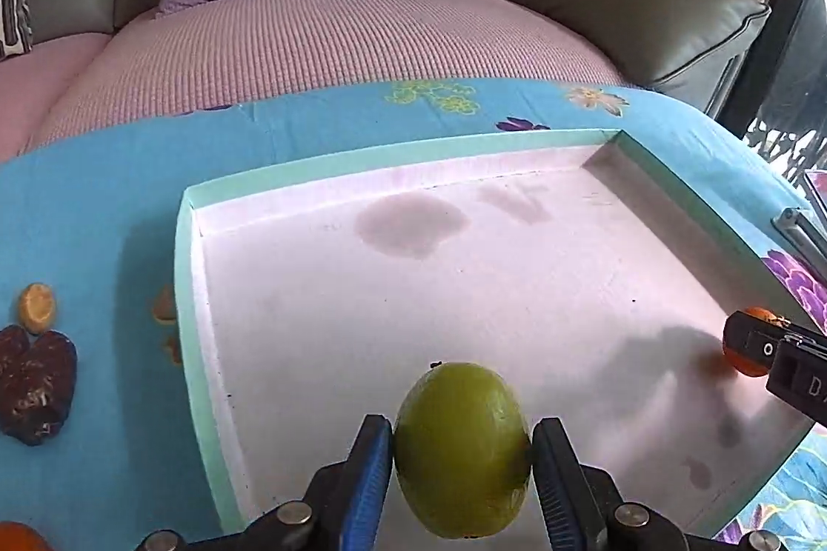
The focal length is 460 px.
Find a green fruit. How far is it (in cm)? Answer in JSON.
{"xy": [463, 449], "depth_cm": 10.1}
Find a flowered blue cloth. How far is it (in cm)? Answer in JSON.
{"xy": [80, 215], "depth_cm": 20.3}
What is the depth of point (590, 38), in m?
0.562
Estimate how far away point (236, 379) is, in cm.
16.4
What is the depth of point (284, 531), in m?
0.069
